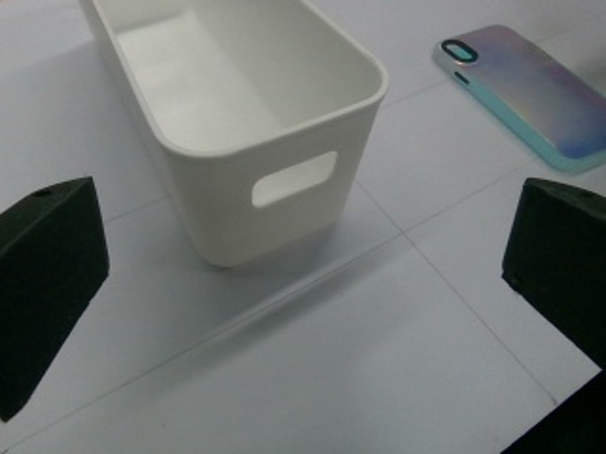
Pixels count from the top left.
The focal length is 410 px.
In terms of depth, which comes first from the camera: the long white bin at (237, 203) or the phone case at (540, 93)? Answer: long white bin
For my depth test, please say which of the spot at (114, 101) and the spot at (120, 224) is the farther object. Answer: spot at (114, 101)
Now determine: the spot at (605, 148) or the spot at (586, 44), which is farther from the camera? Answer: spot at (586, 44)
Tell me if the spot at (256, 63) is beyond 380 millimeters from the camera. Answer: no
